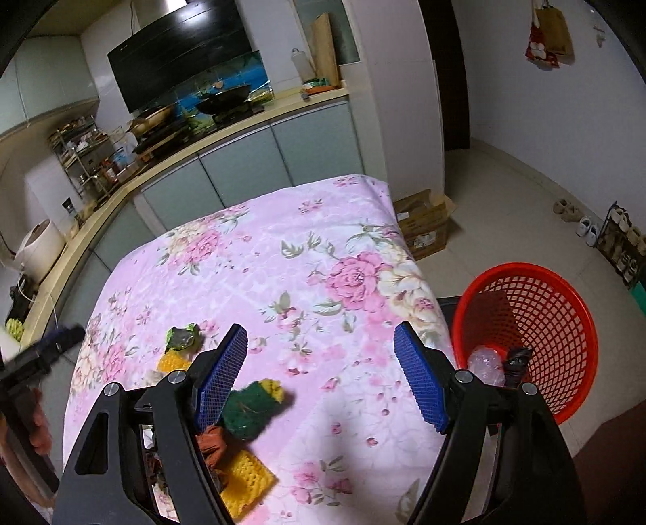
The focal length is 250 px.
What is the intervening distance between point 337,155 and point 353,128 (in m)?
0.163

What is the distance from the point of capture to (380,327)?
233 millimetres

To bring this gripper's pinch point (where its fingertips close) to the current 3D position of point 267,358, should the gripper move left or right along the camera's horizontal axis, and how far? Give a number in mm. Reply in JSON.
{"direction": "left", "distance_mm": 56}

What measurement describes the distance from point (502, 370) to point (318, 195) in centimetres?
42.6

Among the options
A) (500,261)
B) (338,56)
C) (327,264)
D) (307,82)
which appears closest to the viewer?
(327,264)

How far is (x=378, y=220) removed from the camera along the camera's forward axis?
0.351m

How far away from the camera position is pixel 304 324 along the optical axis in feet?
0.859

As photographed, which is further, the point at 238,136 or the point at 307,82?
the point at 307,82

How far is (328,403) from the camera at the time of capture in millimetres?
195

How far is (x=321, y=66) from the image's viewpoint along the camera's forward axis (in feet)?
3.200

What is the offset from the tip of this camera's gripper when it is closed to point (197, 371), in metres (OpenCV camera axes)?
(-0.047, 0.003, -0.052)

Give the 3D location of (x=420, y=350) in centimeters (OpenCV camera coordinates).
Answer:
(4.0, 3.4, 9.0)

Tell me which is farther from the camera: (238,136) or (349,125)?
(349,125)

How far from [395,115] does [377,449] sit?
1.026 meters

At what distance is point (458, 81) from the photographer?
4.782 feet

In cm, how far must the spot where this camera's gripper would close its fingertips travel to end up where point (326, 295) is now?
14.8

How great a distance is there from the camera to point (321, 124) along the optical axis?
1.036 meters

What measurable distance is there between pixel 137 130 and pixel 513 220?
2199mm

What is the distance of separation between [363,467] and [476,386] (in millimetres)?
144

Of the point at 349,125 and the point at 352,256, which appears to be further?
the point at 349,125

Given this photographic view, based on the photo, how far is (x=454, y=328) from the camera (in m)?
0.224

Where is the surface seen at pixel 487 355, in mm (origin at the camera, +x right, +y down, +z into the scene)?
(242, 131, 284)

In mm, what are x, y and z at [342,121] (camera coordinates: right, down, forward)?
(105, -687, 1047)

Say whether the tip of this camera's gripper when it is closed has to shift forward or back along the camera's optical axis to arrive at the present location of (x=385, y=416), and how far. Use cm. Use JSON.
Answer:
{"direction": "forward", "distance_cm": 4.3}

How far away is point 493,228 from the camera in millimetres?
1145

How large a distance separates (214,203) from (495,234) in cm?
150.4

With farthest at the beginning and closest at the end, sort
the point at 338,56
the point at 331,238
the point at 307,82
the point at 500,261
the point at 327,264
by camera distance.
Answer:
the point at 307,82, the point at 500,261, the point at 338,56, the point at 331,238, the point at 327,264
